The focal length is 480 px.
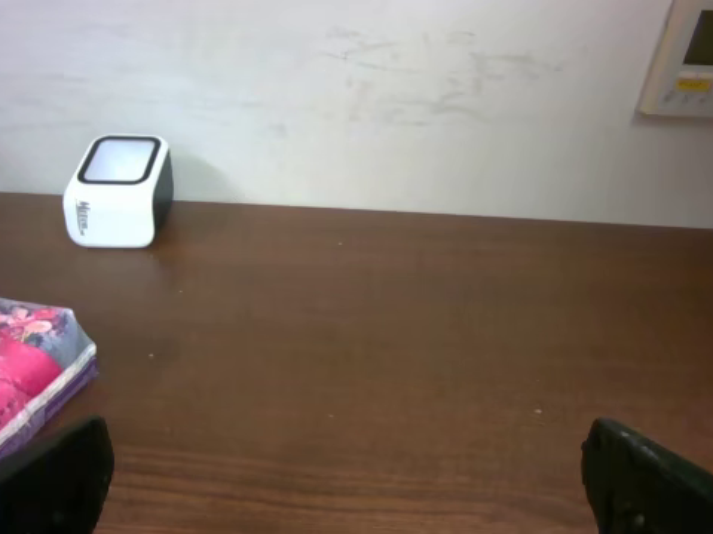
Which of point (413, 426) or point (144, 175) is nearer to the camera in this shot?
point (413, 426)

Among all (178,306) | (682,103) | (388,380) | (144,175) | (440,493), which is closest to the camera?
(440,493)

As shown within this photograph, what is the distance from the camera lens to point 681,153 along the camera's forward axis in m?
0.590

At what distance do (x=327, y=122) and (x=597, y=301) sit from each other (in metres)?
0.354

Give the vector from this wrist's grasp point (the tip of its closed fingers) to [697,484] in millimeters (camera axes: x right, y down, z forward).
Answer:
(50, -4, -27)

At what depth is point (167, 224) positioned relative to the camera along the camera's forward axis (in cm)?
56.1

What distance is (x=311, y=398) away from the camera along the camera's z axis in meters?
0.334

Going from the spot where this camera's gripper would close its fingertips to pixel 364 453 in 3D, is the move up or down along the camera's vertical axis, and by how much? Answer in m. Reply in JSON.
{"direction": "down", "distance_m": 0.081}

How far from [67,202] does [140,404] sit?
0.270 m

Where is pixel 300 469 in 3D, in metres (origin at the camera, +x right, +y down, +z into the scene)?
(-0.033, 0.120, 0.285)

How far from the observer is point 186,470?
0.911ft

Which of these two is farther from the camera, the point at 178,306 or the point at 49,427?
the point at 178,306

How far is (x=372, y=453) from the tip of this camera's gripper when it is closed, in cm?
21.9

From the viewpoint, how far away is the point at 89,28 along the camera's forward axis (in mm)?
523

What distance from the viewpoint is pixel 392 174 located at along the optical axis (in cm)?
60.8

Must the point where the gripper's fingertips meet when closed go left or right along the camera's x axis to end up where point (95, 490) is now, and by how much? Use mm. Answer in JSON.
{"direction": "left", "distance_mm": 46}

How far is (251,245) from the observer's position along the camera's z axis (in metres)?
0.528

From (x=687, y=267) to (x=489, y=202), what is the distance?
23.1cm

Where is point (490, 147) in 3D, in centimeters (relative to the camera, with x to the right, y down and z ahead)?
(16.3, -14.5, 58.9)

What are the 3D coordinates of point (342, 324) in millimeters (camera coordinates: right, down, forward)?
(-12, 49, 411)

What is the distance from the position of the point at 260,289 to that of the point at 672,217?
0.542 m

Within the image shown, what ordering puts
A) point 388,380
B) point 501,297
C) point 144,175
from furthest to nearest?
1. point 144,175
2. point 501,297
3. point 388,380

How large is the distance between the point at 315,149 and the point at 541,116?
270 millimetres

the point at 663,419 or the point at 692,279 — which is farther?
the point at 692,279

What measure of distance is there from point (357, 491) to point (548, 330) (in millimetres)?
237

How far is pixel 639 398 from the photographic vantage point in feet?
1.171

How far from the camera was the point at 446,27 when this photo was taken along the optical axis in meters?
0.520
